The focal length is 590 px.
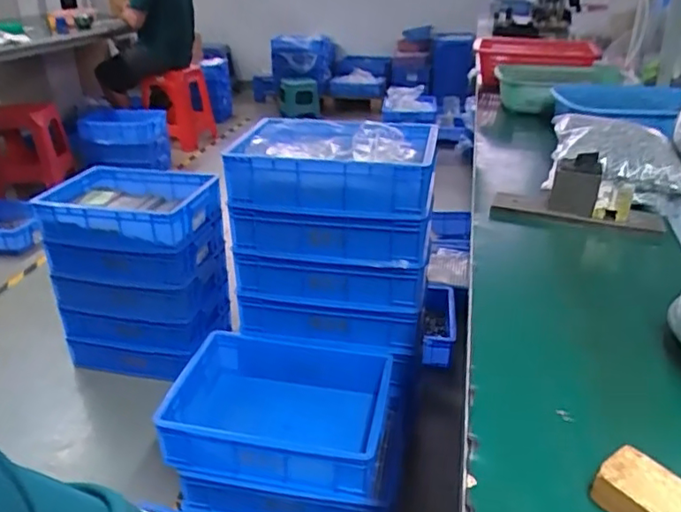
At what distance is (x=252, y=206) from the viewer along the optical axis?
1164mm

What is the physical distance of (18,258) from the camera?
2.228 m

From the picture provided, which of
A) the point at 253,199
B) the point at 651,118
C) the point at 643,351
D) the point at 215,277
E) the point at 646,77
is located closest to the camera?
the point at 643,351

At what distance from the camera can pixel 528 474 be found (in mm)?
393

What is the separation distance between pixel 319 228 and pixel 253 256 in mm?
159

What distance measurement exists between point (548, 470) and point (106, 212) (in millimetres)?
1258

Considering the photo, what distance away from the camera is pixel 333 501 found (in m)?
1.041

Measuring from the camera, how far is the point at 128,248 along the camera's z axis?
1.456 meters

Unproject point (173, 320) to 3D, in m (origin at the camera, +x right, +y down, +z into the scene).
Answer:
(-0.437, 0.169, 1.528)

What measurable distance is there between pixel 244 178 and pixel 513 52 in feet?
2.254

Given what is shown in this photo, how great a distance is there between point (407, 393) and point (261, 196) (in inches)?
21.03

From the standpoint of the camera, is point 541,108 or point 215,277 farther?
point 215,277

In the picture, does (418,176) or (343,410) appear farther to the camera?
(343,410)

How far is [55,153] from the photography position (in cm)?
264.5

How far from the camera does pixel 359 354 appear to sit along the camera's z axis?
4.077 feet

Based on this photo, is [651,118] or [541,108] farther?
[541,108]

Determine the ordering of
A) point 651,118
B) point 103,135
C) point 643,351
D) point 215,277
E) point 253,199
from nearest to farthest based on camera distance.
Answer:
point 643,351
point 651,118
point 253,199
point 215,277
point 103,135

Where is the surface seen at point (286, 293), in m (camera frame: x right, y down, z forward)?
(-0.114, 0.078, 1.232)

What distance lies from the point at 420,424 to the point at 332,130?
0.727 metres

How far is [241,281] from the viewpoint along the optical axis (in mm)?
1249

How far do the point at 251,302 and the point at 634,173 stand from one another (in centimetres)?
78.0

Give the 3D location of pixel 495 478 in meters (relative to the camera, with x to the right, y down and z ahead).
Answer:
(0.102, 0.147, 0.392)

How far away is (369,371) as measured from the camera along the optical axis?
1246 millimetres
